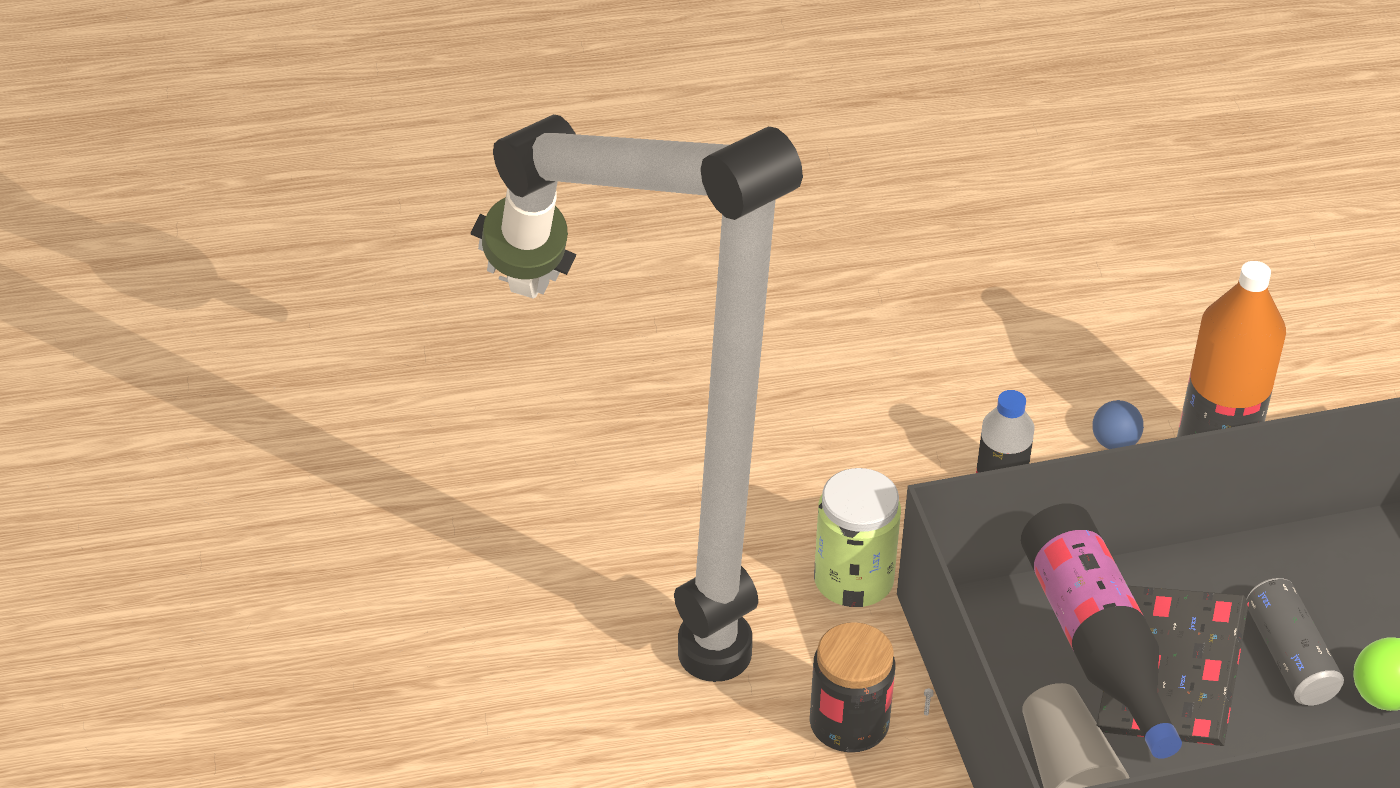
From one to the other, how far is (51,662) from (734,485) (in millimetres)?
757

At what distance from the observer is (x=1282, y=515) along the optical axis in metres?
2.715

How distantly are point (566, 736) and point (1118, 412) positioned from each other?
0.726 m

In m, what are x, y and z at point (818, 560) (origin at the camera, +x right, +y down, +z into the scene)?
(0.124, 0.175, 2.622)

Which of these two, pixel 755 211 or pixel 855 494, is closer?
pixel 755 211

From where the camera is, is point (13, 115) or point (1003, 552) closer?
point (1003, 552)

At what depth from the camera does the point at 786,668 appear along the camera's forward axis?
2582 millimetres

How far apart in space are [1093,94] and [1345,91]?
33.1 centimetres

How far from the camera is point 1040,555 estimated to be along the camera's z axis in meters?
2.505

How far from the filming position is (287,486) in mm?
2755

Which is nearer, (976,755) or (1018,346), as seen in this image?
(976,755)

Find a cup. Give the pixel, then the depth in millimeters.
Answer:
(1068, 740), 2421 millimeters

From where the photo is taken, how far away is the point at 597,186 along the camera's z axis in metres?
3.118

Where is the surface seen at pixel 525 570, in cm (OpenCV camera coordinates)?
(-18.7, 18.9, 267.2)

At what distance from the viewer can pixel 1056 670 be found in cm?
258.0

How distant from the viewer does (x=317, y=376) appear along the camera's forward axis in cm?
287.6

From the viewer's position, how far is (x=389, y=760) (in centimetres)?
249.4

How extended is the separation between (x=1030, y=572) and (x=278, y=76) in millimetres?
1240
